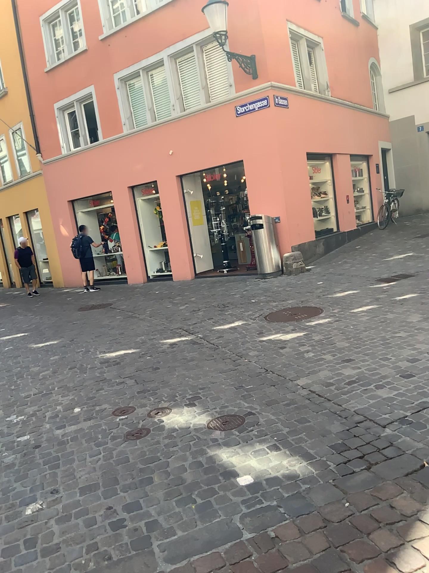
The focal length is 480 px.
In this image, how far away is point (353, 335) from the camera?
183 inches

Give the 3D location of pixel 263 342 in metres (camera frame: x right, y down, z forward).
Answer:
(0.50, 0.59, 4.91)

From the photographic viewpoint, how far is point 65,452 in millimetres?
3037

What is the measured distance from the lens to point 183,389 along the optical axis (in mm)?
3893

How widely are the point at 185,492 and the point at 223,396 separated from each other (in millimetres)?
1272

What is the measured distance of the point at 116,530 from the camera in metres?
2.16

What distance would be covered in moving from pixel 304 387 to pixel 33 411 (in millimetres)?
2179

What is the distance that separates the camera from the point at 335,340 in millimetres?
4613

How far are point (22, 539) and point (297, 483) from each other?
1319mm

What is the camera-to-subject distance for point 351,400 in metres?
3.20

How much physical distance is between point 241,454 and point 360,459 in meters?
0.64

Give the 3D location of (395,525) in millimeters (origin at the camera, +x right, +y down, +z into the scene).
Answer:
(734, 981, 1945)

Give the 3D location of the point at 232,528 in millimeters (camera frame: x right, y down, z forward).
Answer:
(74, 1049, 2061)

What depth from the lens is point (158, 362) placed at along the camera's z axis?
478 cm

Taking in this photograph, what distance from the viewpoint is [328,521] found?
2020mm

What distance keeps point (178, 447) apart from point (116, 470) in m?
0.38

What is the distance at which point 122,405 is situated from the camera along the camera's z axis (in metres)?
3.70
